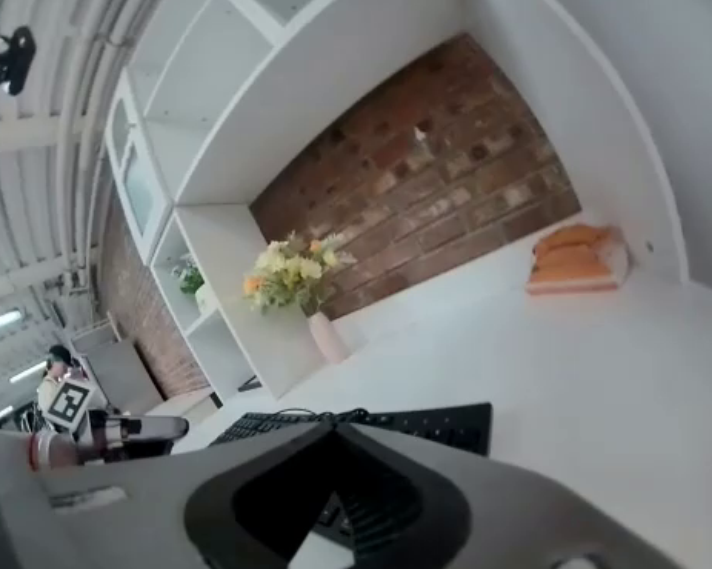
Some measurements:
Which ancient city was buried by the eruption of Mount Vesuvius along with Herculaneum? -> Pompeii was buried by the eruption in AD 79.
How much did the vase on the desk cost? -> Can't tell from the photo
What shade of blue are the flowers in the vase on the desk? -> The flowers aren't blue; they are mostly yellow with some orange.
Say the depth of point [171, 254]. Answer in inches. Just the number. -> 22.5
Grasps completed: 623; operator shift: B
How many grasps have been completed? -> 623 grasps
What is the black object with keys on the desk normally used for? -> Typing on a computer
Which has more distance from the camera: the keyboard near [434, 425] or point [379, 265]? -> point [379, 265]
